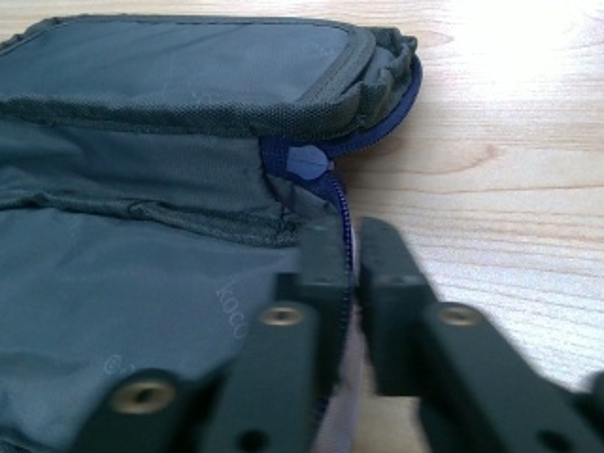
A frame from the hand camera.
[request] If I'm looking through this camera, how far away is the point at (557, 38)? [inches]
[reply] In camera coordinates, the point at (557, 38) has a depth of 6.5 inches.
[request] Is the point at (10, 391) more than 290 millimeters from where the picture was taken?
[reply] No.
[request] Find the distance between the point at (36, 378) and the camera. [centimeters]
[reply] From the viewpoint of this photo, the point at (36, 378) is 12.4 centimeters away.
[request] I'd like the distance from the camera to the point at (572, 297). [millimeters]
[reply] The point at (572, 297) has a depth from the camera of 121 millimeters.
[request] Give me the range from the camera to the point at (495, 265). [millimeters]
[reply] The z-distance from the camera to the point at (495, 265) is 131 millimeters.
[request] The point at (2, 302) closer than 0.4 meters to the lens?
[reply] Yes.
